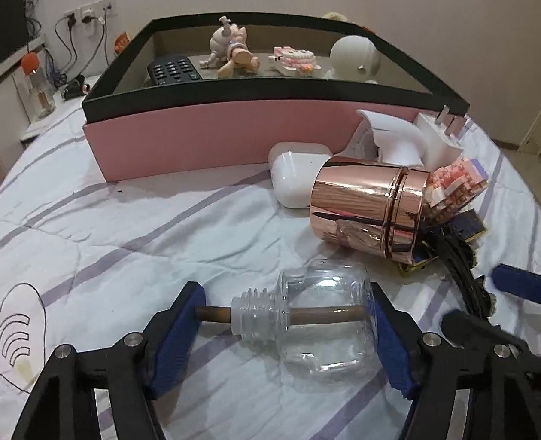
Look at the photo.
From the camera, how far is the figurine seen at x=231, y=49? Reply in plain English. That's 22.2cm.
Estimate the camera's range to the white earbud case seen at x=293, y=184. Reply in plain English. About 14.2cm from the camera.
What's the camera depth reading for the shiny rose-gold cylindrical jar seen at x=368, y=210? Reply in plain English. 11.0cm or so.
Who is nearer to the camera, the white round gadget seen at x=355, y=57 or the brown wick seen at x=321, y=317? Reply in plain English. The brown wick, by the look of it.
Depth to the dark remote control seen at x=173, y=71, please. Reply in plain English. I'd say 21.1cm.
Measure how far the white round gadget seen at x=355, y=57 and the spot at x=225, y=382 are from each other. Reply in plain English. 22.9cm
